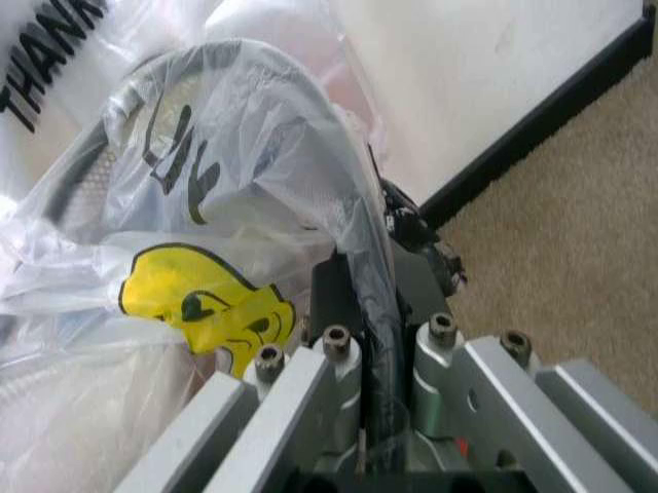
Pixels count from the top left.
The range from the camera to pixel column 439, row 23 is 369 mm.
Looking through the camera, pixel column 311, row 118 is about 108 mm away.
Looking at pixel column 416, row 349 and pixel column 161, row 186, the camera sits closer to pixel column 416, row 349.
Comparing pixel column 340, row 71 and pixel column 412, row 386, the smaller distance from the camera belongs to pixel column 412, row 386.
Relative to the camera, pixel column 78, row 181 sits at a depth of 153 mm.
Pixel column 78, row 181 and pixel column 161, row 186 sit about 58 mm from each other.
